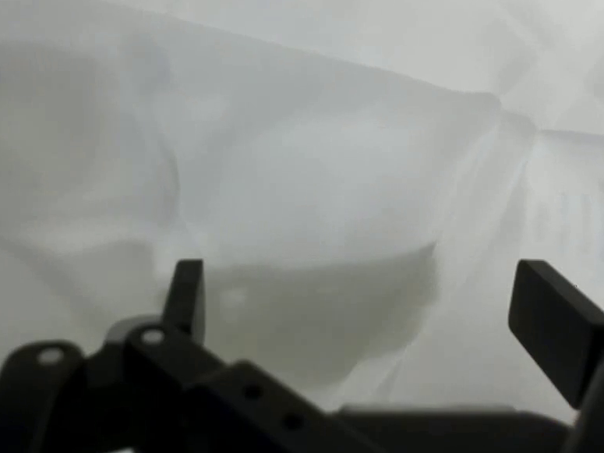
From this vantage point, how far off is the cloth @ (308, 176)? Give it in metres. A rough figure will do. 0.23 m
In three-dimensional space, how far apart are point (411, 277) and point (133, 279)? Give it in metres. A rough figure will do. 0.11 m
Guess how far point (411, 277) is from the lens. Give it in metres. A rough figure will do. 0.23 m
What is the Euclidean distance between point (122, 24) and the cloth @ (308, 176)? Give it in metres. A rough figure will do. 0.09 m
Tell me the distance from the viewpoint to point (595, 120). Give it in metres. A rough figure will do. 0.28 m
For this image, determine the depth of point (122, 24). Give it in metres. A rough figure will do. 0.21 m
